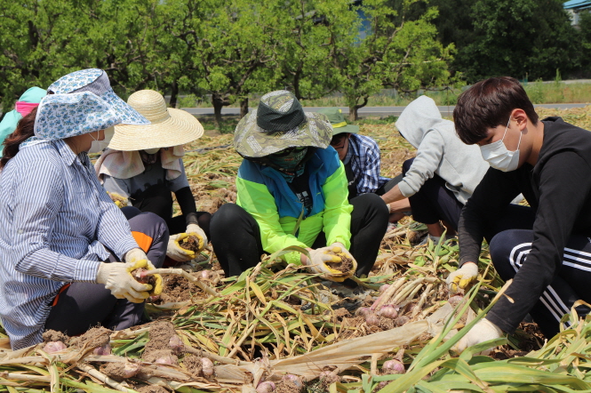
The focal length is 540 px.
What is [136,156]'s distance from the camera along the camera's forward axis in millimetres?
2996

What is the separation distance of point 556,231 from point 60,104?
1.67 metres

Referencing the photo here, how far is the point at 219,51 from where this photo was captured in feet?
38.6

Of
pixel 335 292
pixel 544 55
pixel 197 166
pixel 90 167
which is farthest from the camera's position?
pixel 544 55

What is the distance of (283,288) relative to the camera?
2.21 m

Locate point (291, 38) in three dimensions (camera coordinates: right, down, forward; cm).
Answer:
(-8, -354, 1217)

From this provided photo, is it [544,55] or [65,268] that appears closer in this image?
[65,268]

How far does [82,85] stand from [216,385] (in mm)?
1110

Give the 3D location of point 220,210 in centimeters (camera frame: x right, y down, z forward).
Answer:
(-34, 6, 246)

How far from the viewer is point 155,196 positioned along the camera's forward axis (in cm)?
306

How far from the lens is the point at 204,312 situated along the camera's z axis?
211cm

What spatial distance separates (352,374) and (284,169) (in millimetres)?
1011

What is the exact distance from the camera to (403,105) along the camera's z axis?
2034 centimetres

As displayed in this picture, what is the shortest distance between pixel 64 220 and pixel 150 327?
1.61 ft

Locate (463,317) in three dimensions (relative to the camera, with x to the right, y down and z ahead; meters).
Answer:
(0.60, 0.43, 1.94)

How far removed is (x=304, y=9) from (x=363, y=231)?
10.9 metres

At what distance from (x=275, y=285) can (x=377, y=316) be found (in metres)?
0.44

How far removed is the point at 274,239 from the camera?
8.02ft

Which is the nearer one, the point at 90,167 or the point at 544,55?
the point at 90,167

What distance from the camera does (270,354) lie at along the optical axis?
75.2 inches

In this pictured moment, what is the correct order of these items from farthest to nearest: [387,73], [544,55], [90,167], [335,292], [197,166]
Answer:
[544,55] → [387,73] → [197,166] → [335,292] → [90,167]

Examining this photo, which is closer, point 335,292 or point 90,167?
point 90,167

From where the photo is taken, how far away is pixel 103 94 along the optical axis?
198 cm
